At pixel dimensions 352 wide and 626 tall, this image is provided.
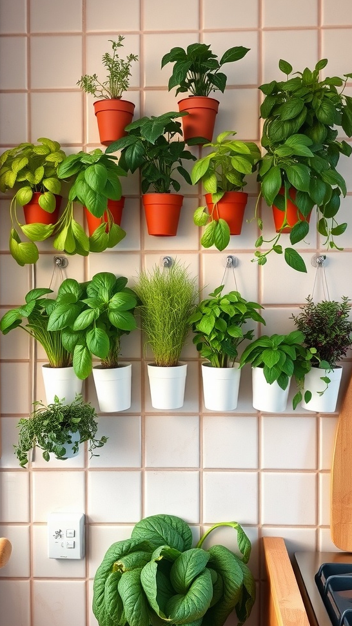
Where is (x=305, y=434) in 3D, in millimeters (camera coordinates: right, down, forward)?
(321, 299, 1226)

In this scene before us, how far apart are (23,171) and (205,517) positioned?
944 millimetres

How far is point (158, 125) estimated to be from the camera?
1.06m

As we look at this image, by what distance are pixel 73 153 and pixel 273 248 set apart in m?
0.54

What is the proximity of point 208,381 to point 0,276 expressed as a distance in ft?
1.92

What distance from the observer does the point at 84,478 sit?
1.24 m

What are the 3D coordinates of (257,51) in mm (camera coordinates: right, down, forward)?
(197, -631, 1205)

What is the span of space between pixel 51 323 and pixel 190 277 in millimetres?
355

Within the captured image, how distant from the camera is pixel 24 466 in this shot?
3.73 ft

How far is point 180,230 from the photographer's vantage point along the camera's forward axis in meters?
1.23

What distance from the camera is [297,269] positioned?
112cm

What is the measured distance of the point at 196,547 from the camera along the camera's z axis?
1.21 meters

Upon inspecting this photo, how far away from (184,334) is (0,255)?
1.67 feet

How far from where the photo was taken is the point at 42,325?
1.17 metres

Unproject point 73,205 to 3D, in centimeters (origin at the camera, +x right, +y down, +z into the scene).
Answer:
(-25, -27, 123)

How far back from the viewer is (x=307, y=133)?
110 centimetres

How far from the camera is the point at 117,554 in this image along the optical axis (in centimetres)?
110

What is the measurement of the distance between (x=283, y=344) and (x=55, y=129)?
761 mm
